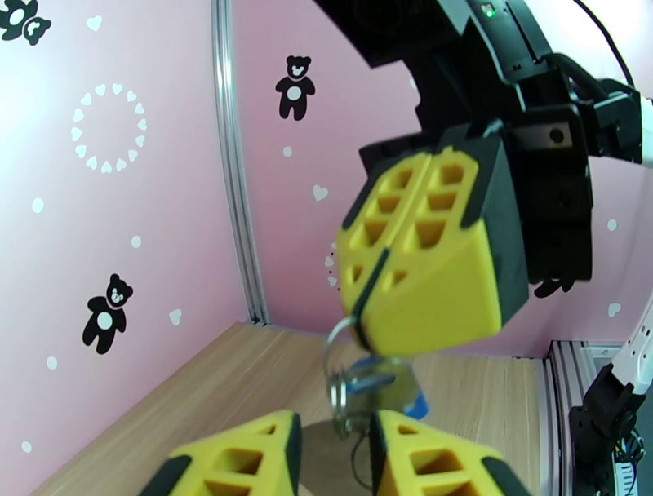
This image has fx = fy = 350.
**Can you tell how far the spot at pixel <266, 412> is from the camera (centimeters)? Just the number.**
52.5

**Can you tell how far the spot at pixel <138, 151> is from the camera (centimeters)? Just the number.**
54.7

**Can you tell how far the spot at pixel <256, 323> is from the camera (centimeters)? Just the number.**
88.1

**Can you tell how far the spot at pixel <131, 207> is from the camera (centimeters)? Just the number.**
54.8

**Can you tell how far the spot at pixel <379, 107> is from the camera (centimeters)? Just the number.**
60.6

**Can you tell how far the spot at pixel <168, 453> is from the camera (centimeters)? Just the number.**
42.2

